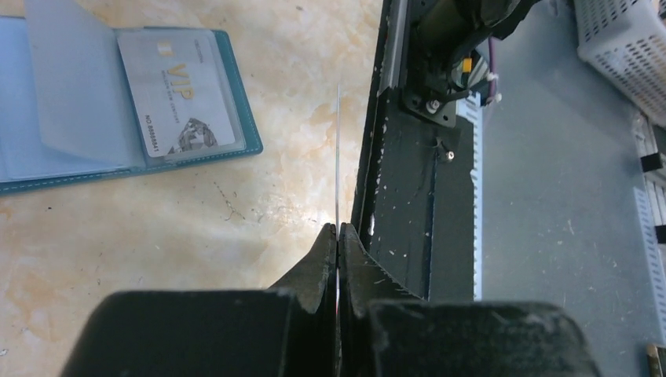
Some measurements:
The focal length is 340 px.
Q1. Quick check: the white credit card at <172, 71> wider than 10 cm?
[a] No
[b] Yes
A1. [a]

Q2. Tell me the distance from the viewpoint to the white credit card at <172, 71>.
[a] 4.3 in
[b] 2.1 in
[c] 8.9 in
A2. [c]

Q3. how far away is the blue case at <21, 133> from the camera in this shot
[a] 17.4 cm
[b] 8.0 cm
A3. [a]

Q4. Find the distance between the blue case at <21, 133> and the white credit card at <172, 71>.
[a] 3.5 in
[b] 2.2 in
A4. [a]

